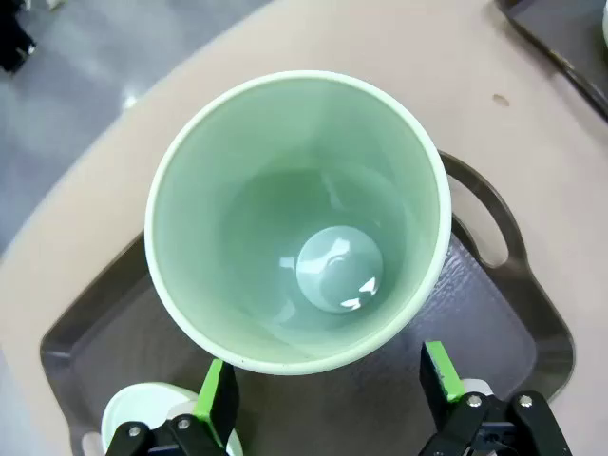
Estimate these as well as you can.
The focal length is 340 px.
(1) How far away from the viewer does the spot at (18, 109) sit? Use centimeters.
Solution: 134.3 cm.
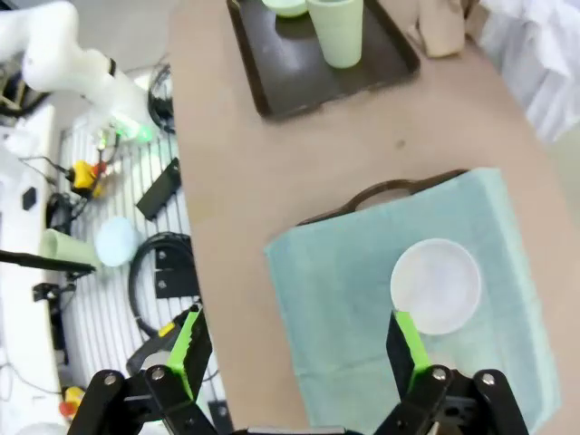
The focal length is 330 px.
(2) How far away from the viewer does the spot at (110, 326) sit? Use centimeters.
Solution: 67.1 cm.
